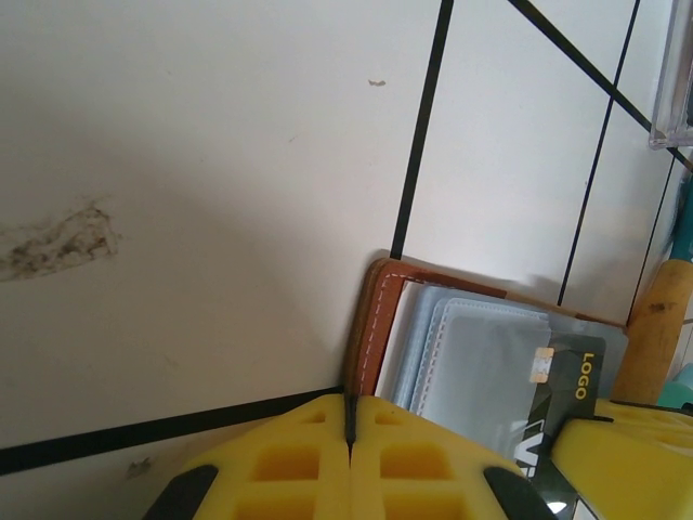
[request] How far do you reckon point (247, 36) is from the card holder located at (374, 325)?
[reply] 2.3 in.
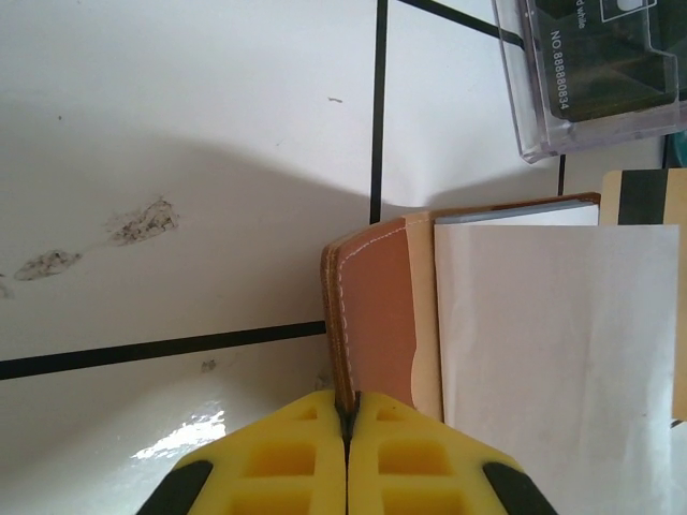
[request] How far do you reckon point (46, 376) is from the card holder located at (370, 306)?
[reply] 3.1 in.
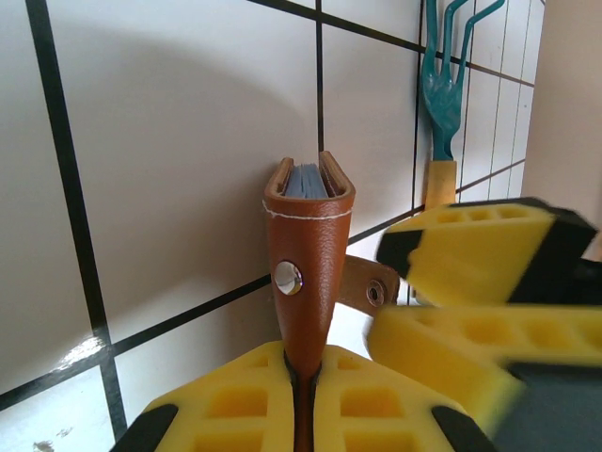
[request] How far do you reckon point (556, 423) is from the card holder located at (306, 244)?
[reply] 2.6 in.
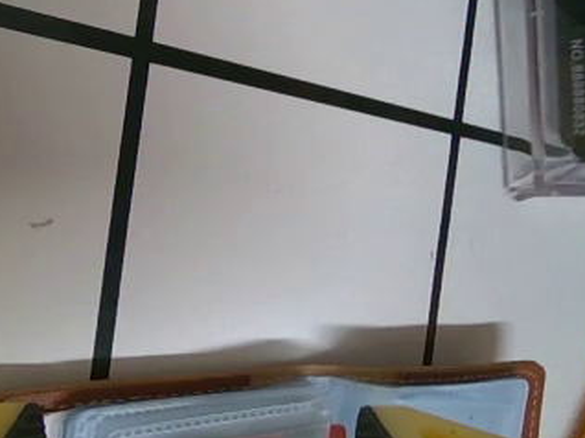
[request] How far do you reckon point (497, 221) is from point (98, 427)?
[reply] 5.4 in.
